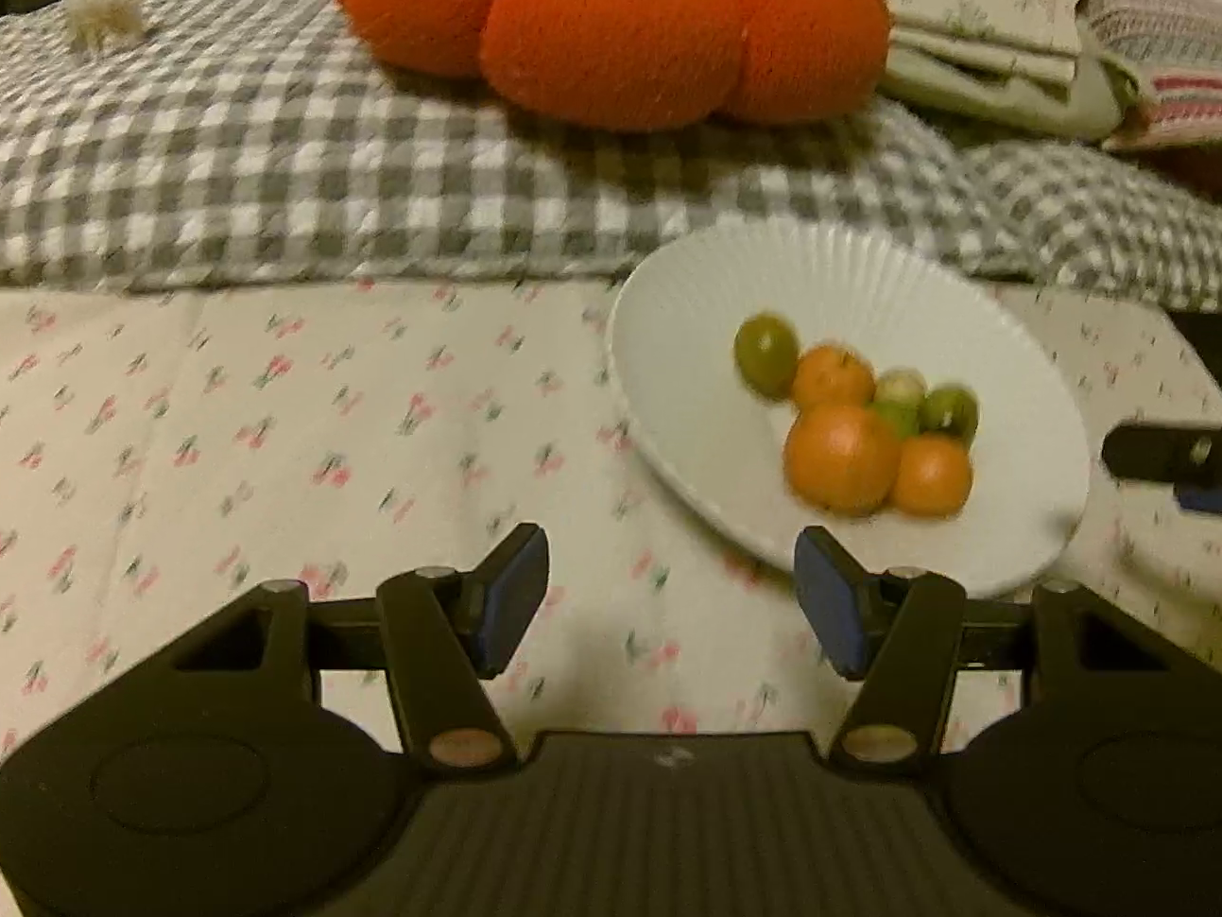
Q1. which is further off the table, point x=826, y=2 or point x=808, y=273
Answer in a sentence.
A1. The one that's higher is point x=826, y=2.

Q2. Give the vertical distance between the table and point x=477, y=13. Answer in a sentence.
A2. Measured up from the table, point x=477, y=13 is at 115 millimeters.

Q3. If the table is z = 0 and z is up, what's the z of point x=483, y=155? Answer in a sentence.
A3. Relative to the table, the height of point x=483, y=155 is 45 millimeters.

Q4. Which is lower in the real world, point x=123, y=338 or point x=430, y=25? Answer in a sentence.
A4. The one that's lower is point x=123, y=338.

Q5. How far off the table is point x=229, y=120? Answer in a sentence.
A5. Measured up from the table, point x=229, y=120 is at 62 millimeters.

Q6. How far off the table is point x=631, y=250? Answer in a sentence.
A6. Measured up from the table, point x=631, y=250 is at 16 millimeters.

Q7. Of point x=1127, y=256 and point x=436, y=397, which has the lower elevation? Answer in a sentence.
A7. The one that's lower is point x=436, y=397.

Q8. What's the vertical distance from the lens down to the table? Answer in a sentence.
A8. The camera is 219 millimeters above the table.

